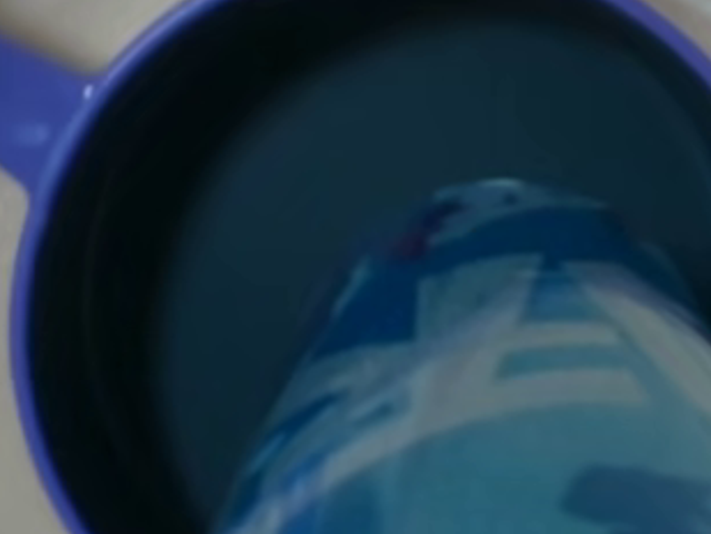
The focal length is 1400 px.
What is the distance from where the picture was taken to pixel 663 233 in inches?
11.41

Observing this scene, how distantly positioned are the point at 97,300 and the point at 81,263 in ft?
0.040

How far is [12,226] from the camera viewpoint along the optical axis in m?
0.292

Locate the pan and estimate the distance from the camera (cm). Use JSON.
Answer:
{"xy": [63, 252], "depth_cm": 26.3}

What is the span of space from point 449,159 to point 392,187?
0.043 feet

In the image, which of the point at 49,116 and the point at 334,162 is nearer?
the point at 49,116

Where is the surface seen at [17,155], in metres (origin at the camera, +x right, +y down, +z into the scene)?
(-0.058, -0.019, 0.253)

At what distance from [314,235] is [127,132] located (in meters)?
0.046

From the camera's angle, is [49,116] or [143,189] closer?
[49,116]

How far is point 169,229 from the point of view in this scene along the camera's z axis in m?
0.290

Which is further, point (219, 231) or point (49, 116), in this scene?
point (219, 231)

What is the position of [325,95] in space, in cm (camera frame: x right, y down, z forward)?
(-0.6, -3.4, 28.6)

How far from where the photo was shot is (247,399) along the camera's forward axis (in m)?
0.296

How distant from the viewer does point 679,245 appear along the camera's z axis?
0.290 meters

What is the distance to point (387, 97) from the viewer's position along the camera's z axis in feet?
0.939

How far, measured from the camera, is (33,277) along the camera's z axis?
0.255m

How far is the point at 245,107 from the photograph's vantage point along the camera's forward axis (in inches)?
11.20

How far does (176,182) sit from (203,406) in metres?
0.047
